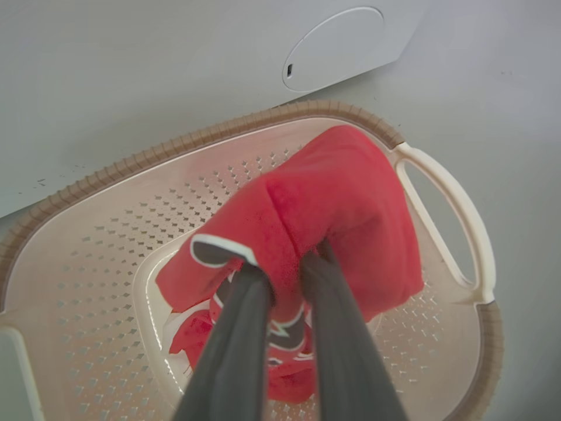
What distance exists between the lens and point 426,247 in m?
0.213

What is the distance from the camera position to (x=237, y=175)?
25.7cm

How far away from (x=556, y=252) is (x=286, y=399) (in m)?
0.354

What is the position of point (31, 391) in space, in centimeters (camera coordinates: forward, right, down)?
(17.9, -15.3, 11.1)

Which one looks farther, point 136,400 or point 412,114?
point 412,114

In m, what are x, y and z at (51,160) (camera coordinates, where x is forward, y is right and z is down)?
(0.272, -0.212, -0.046)

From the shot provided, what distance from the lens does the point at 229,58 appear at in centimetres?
23.7

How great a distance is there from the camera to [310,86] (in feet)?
1.059

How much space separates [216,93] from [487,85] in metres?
0.367

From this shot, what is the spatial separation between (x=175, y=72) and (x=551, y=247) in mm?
450

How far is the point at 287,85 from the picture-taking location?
304 millimetres

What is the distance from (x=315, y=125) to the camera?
0.220 m

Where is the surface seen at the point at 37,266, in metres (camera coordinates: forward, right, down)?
(0.207, -0.170, 0.039)

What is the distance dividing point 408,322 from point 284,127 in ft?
0.662

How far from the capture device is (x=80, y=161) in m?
0.290

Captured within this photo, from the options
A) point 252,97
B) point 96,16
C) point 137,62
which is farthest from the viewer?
point 252,97

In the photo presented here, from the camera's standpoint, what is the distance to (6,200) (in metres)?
0.301

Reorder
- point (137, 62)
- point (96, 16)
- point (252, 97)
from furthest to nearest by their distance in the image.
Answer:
point (252, 97), point (137, 62), point (96, 16)

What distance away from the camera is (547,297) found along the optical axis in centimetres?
31.2

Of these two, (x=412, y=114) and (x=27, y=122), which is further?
(x=412, y=114)

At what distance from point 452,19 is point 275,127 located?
39.5cm

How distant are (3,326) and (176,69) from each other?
20.8 centimetres

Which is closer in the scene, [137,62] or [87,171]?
[137,62]
